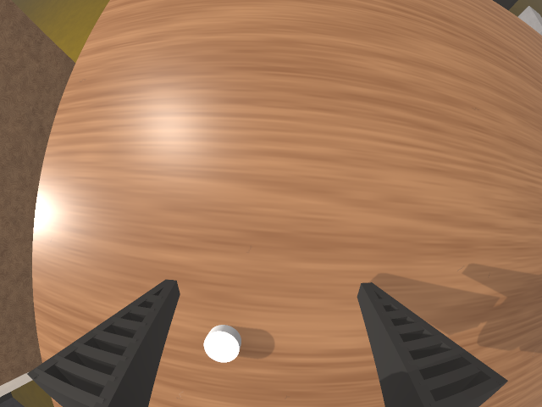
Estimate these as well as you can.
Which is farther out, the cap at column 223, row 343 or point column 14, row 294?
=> Point column 14, row 294
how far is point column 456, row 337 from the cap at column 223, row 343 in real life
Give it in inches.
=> ~6.7 in
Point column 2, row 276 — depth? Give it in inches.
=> ~11.4 in
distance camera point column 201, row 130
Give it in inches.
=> ~6.2 in
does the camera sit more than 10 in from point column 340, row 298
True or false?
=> False
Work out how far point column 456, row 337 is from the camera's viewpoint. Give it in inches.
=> ~5.4 in
